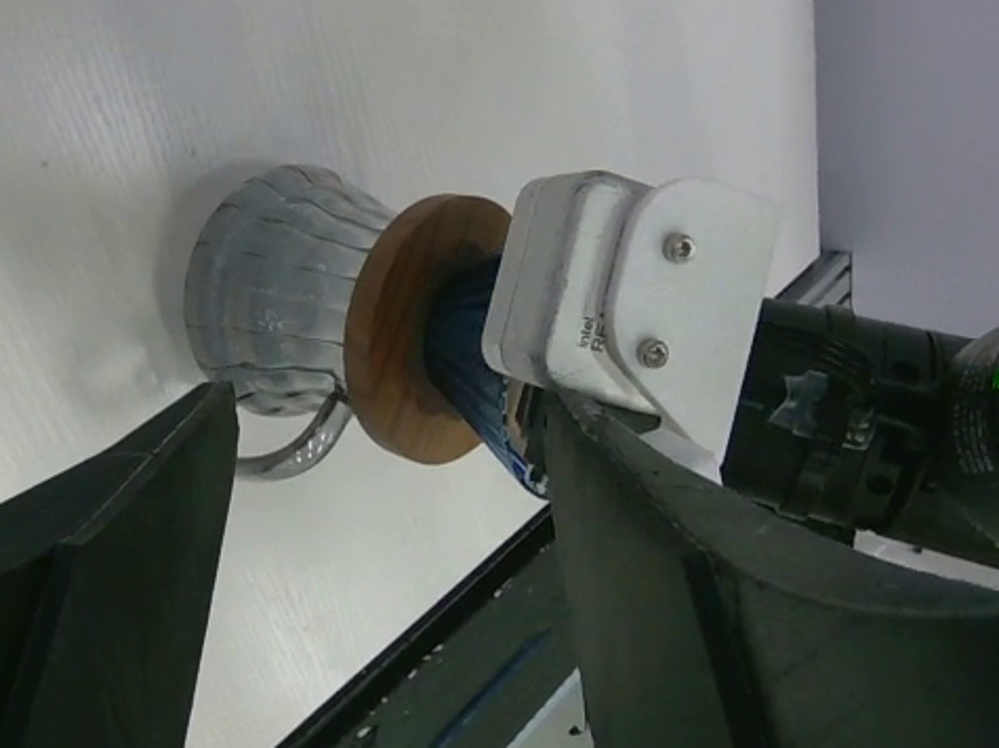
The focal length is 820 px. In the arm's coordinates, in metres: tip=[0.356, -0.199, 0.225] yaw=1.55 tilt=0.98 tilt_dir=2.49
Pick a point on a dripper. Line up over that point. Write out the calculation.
Dripper: at (465, 358)
Spot straight below the gripper: (31, 302)
Gap right in the picture ≈ 0.093 m
Gap up in the picture ≈ -0.013 m
Picture right, in the arm's axes = (cos(yaw), sin(yaw)) = (cos(1.55), sin(1.55)) = (0.021, 1.000)
Picture up, in the arm's axes = (-sin(yaw), cos(yaw)) = (-1.000, 0.021)
Move = gap right * picture right + gap up * picture up = 0.093 * (0.021, 1.000) + (-0.013) * (-1.000, 0.021) = (0.015, 0.093) m
New position = tip + move = (0.356, -0.199) + (0.015, 0.093) = (0.371, -0.106) m
Length of the move = sqrt(0.015^2 + 0.093^2) = 0.094 m
Lined up before the move (within 0.02 m)? 0.094 >= 0.02, so no
